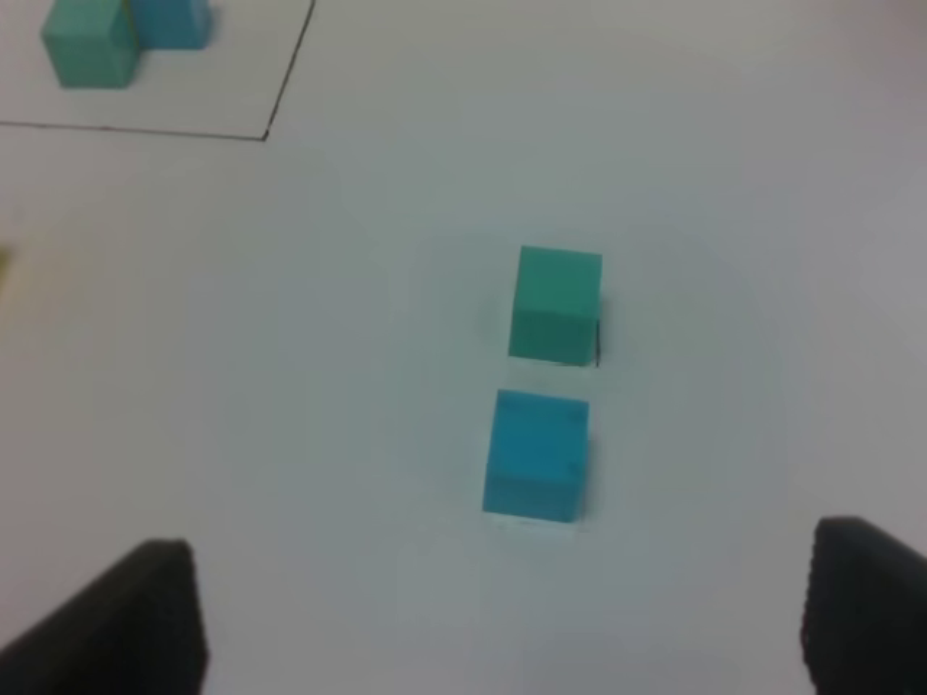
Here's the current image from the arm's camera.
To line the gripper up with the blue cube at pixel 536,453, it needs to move 0.028 m right.
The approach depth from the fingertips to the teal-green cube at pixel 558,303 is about 0.278 m.
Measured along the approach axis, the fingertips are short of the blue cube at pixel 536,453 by 0.220 m.
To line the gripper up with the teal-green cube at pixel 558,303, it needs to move 0.041 m right.
